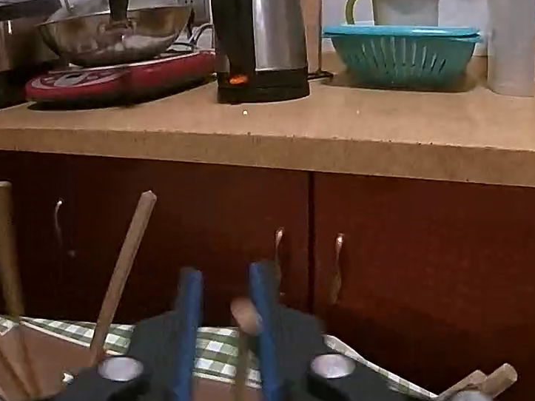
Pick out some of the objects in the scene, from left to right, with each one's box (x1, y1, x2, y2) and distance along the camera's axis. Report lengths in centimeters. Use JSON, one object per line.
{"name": "red induction cooker", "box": [25, 50, 215, 107], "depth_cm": 78.3}
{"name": "wooden stick", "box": [89, 190, 157, 366], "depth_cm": 22.1}
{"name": "teal plastic basket", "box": [323, 24, 480, 88], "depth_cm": 69.0}

